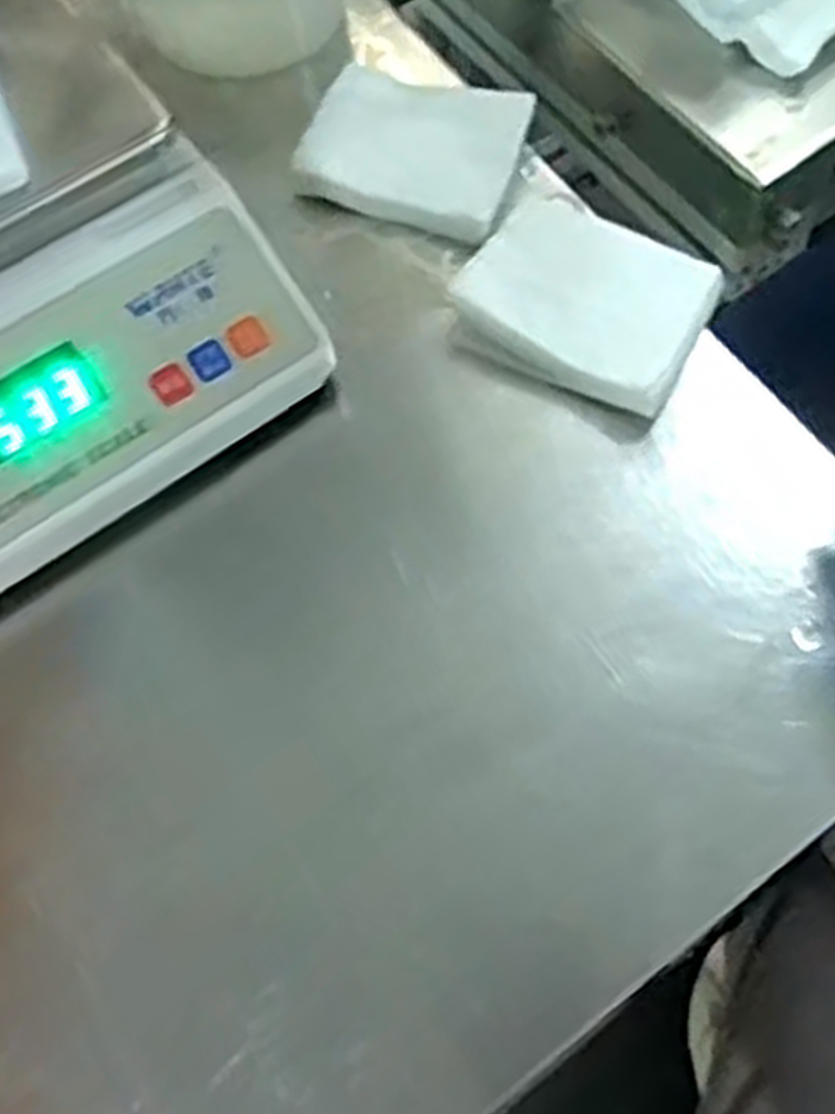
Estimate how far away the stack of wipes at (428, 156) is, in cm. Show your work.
Opposite edges: (312, 116), (518, 178)
Actual size ≈ 9.3 cm
Apparent size = √((518 − 312)² + (178 − 116)²) = 215 px
Focal length ≈ 1250 px
Distance = focal length × actual size / apparent size = 1250 × 9.3 / 215 = 54.1 cm
